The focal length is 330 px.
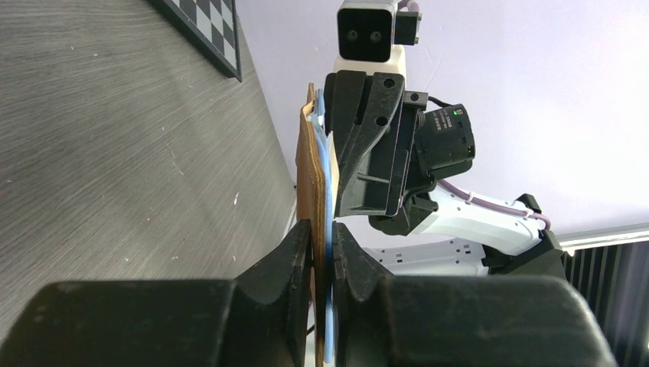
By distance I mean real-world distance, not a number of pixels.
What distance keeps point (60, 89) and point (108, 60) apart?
0.07m

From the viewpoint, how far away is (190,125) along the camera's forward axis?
1.338 ft

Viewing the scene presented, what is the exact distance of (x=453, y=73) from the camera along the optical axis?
0.69m

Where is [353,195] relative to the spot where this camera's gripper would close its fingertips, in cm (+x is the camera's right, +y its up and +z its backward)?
(2.1, 1.2, -5.8)

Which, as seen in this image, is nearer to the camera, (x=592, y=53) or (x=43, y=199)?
(x=43, y=199)

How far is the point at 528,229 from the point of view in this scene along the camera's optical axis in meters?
0.42

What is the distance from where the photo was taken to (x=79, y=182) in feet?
0.80

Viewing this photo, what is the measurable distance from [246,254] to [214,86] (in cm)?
25.3

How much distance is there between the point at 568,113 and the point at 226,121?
2.345 feet

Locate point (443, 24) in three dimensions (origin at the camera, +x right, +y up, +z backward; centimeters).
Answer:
(23.5, 31.6, -64.8)

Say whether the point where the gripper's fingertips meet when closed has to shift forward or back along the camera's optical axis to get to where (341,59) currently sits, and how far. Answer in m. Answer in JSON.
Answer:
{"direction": "forward", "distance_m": 0.120}

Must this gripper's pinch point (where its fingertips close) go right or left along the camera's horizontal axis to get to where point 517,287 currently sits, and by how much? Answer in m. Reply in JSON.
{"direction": "right", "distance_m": 0.023}

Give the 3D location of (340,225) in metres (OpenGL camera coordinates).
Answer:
(0.007, -0.016, -0.131)

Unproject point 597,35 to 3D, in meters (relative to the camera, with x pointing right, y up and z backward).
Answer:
(0.537, 0.294, -0.644)

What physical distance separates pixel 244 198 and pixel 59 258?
303 mm

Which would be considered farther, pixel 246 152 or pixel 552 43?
pixel 552 43

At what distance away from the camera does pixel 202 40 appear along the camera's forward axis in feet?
1.42

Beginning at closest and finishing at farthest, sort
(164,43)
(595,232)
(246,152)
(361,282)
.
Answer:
(361,282) → (164,43) → (246,152) → (595,232)

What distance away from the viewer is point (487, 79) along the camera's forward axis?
0.69 metres

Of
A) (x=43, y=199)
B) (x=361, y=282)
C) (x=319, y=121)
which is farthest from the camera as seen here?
(x=43, y=199)

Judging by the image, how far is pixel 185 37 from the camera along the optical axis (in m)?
0.43

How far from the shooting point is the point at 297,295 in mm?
87

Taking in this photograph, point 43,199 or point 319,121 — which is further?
point 43,199

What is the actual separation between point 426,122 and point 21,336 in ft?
1.03

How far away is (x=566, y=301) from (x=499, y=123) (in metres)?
0.80

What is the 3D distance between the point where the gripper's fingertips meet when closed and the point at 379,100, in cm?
11.6

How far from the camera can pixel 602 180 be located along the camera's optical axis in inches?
30.51
